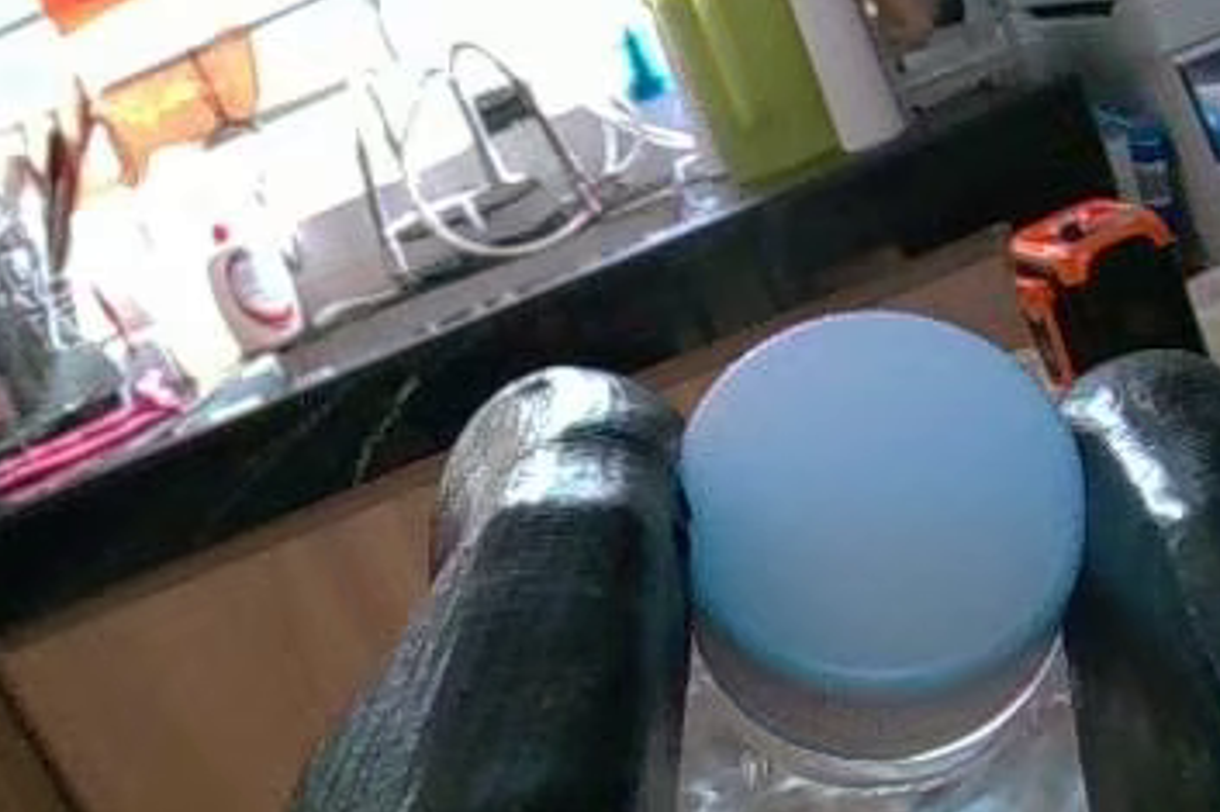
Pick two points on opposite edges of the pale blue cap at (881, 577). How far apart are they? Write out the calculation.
Physical size ≈ 3.1 cm
Edge pixels: (881, 312), (881, 751)
Size in the image = 751 - 312 = 439 px
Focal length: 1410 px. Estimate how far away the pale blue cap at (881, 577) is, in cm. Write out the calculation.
Depth = focal length · physical size / size in the image = 1410 · 3.1 / 439 = 10.0 cm
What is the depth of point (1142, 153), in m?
1.021
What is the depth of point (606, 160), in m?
1.533
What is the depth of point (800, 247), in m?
1.067
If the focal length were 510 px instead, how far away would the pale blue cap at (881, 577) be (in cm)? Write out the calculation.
Depth = focal length · physical size / size in the image = 510 · 3.1 / 439 = 3.6 cm
